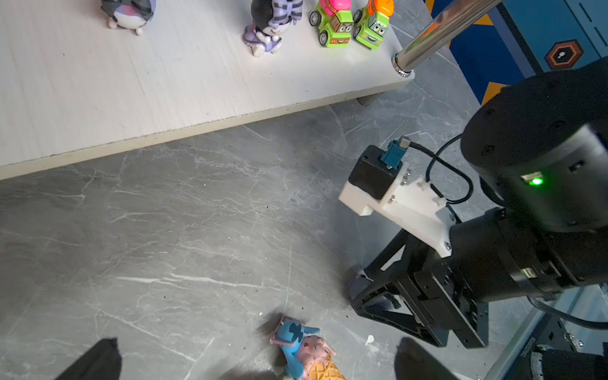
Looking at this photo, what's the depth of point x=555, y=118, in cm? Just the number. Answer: 15.8
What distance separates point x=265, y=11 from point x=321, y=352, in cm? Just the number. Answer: 25.8
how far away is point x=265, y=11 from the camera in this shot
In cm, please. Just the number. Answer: 21.8
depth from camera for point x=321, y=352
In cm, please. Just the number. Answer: 23.9
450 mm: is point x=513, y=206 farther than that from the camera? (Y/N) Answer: N.
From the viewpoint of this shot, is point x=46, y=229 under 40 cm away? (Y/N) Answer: Y.
